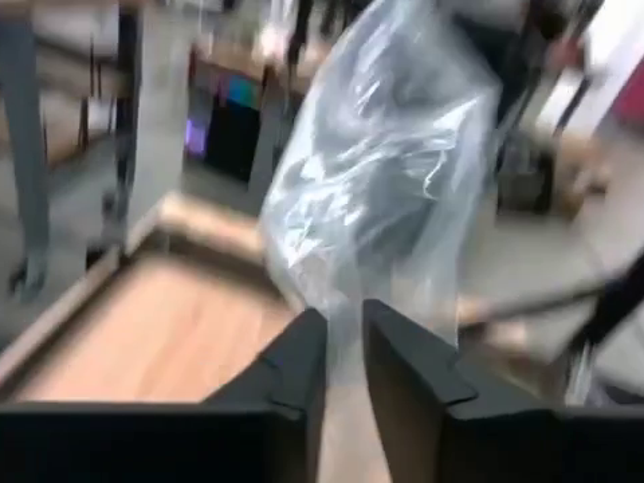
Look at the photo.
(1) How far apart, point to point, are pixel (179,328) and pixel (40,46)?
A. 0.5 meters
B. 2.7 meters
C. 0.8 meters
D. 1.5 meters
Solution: D.
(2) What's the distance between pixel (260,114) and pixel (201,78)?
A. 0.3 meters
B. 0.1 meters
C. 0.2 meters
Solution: A.
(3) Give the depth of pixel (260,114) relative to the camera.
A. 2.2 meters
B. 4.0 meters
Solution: A.
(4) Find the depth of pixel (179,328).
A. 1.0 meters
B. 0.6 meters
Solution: B.
